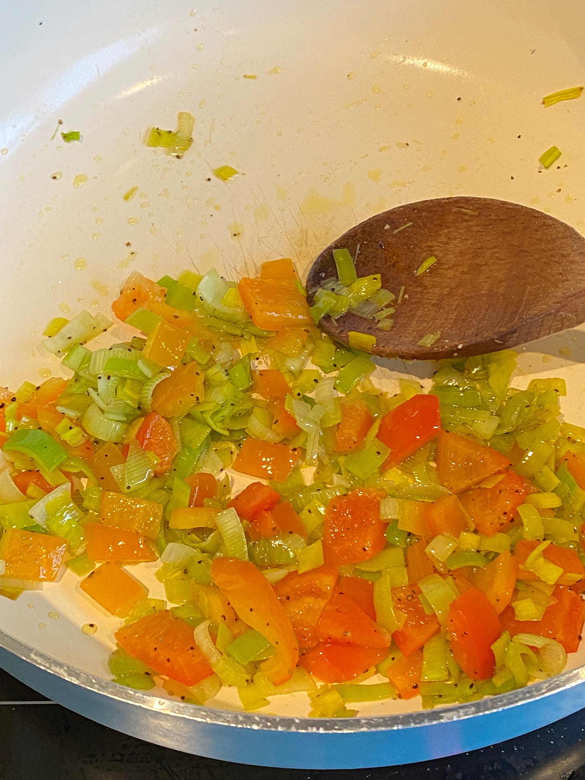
What's the length of the vector from the orange bell pepper piece at column 258, row 612 to the green leek piece at column 365, row 692? Round it.
Answer: 5 cm
What's the range from the camera to the green leek piece at column 365, row 692? Round it.
Answer: 34 cm
dist the surface at column 501, row 101 to the diced vegetable at column 113, row 589? Round it.
Answer: 26 cm
What's the length of the vector from the surface at column 549, row 3 to the surface at column 334, row 478? Round it.
Answer: 23 cm
